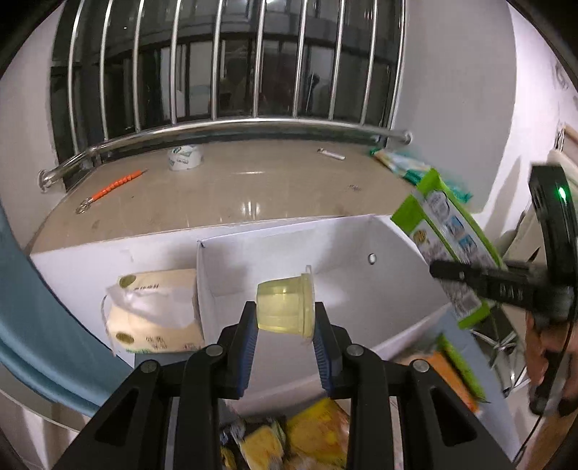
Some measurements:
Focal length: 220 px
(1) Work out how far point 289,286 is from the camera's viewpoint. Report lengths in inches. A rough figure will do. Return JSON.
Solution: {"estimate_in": 5}
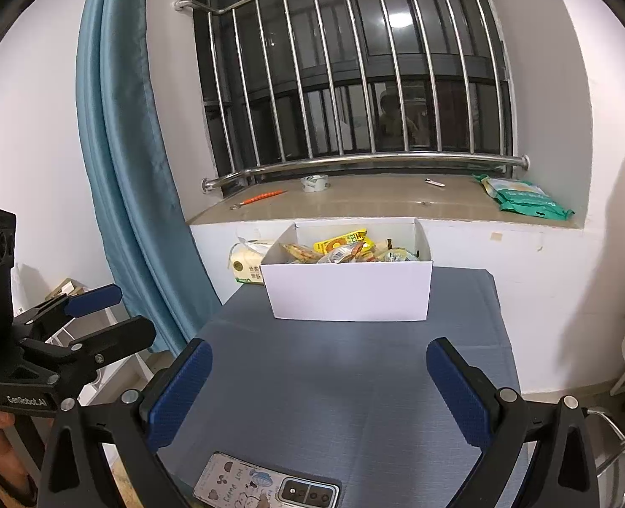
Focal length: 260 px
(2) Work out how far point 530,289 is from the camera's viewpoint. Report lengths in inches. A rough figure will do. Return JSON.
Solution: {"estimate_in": 19}
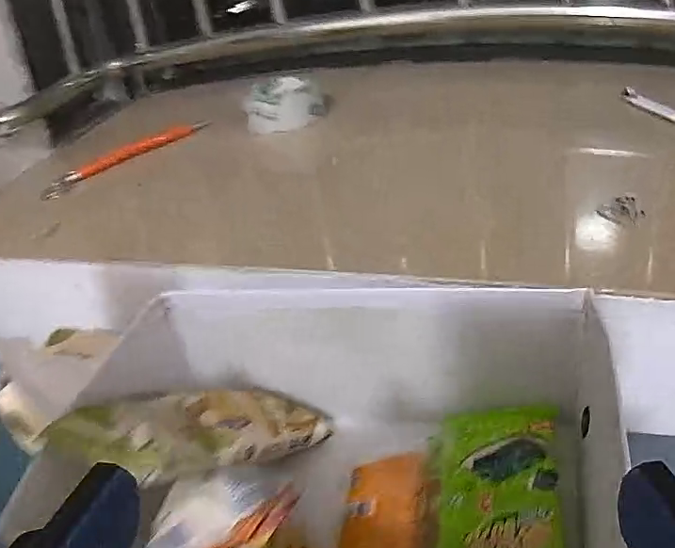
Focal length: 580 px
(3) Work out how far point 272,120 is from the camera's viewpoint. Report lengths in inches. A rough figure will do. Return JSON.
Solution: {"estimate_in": 25}
